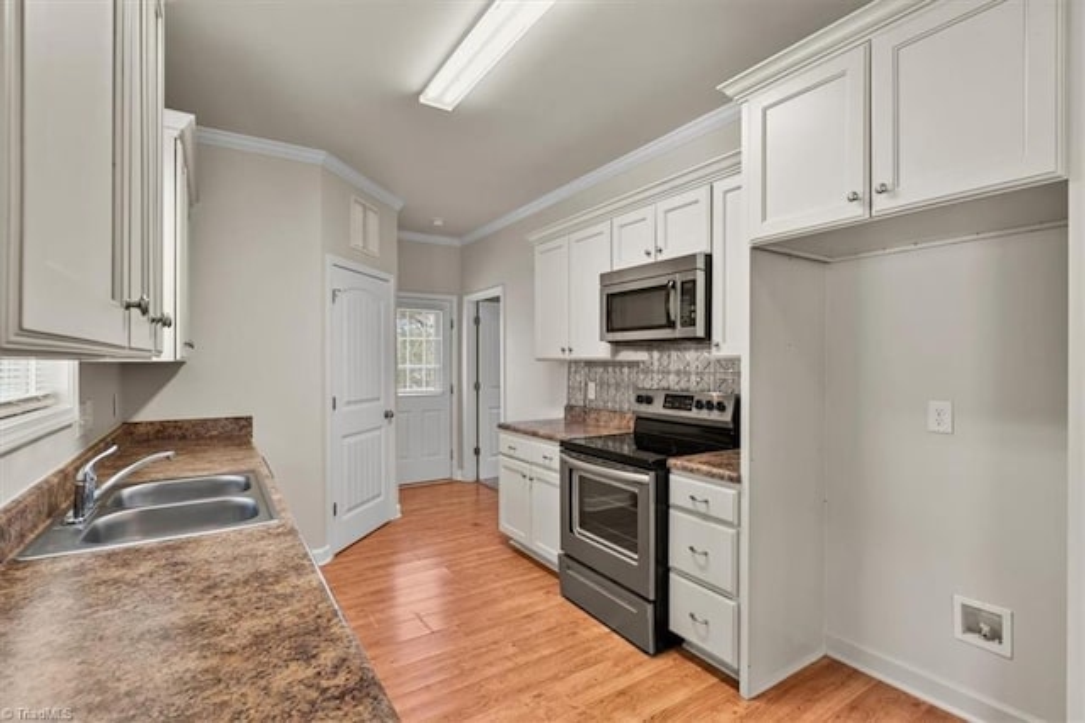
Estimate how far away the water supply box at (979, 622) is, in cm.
192.1
